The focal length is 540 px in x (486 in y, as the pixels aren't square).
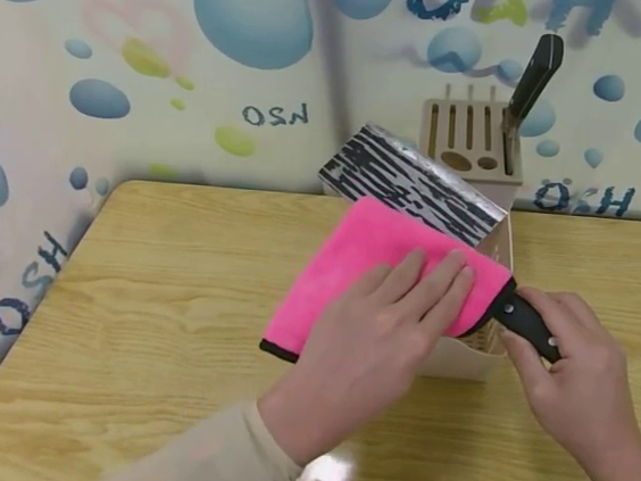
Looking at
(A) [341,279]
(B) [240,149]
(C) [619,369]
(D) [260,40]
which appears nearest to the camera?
(C) [619,369]

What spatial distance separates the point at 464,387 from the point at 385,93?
1.210 feet

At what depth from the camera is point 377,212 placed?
0.458 meters

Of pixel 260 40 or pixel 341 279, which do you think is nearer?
pixel 341 279

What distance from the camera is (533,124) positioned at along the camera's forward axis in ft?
1.979

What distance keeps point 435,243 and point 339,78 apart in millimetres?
252

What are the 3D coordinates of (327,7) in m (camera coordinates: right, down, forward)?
(0.006, -0.247, 0.496)

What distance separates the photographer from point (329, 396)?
34.3cm

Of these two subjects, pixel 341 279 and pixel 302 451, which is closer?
pixel 302 451

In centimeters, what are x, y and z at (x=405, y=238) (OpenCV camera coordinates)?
(7.1, -0.2, 44.6)

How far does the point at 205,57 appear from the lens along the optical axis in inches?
22.94

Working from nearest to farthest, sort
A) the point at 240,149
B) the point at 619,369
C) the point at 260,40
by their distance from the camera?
the point at 619,369, the point at 260,40, the point at 240,149

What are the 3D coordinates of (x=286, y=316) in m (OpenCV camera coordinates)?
(-0.025, 0.064, 0.430)

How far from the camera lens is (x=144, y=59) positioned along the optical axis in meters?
0.610

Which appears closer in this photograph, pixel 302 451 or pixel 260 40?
pixel 302 451

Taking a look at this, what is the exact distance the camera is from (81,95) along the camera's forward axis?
26.06 inches

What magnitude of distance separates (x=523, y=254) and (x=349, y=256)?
0.327 metres

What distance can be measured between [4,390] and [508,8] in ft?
2.233

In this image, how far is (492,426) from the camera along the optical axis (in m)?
0.545

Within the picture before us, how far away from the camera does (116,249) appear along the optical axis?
731 mm

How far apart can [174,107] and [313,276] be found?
13.94 inches

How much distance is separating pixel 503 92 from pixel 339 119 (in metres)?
0.192

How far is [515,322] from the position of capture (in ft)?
1.311
